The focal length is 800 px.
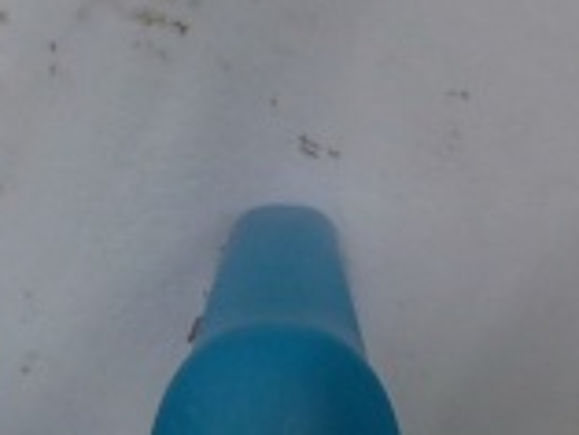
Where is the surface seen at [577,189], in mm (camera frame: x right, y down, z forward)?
(109, -10, 306)

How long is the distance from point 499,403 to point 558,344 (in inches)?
1.30

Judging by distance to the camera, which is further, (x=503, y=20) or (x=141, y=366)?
(x=141, y=366)

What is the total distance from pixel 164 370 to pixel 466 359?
0.121 m

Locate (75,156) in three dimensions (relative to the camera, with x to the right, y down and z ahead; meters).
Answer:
(-0.082, -0.023, 0.307)

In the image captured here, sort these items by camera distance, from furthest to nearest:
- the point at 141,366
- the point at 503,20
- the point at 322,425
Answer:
1. the point at 141,366
2. the point at 503,20
3. the point at 322,425

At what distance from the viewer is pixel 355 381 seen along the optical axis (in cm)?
15.3

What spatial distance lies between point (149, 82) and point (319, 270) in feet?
0.407

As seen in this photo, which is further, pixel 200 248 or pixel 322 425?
pixel 200 248

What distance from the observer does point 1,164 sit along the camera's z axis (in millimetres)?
307

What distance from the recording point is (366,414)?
5.92 inches

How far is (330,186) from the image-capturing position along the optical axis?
1.008 feet

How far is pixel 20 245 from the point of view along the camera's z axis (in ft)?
1.024

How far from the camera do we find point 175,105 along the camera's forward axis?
30.3cm

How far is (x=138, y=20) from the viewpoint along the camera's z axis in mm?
299

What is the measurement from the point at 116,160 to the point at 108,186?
0.010m

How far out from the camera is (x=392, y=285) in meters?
0.313

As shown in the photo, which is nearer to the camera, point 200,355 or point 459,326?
point 200,355

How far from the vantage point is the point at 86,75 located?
30.2cm

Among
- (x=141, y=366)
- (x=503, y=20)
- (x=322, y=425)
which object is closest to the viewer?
(x=322, y=425)

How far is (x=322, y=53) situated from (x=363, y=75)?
0.017m

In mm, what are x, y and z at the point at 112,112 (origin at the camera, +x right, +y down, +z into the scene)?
(-67, -40, 304)

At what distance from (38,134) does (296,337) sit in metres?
0.187
